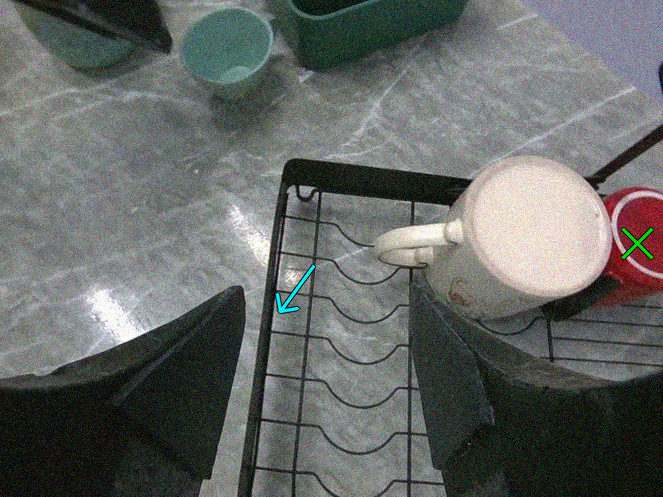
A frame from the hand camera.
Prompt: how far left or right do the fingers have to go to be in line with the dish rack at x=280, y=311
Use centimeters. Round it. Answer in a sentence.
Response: The side offset from the fingertips to the dish rack at x=280, y=311 works out to 5 cm left.

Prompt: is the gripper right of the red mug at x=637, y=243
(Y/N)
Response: N

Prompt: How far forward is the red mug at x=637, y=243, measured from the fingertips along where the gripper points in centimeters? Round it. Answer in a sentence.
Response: The remaining forward travel before the fingers are even with the red mug at x=637, y=243 is 11 cm.

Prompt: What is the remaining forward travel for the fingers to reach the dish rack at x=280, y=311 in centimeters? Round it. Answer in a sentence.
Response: Along the gripper's pointing direction, the dish rack at x=280, y=311 lies ahead of the fingertips by 11 cm.

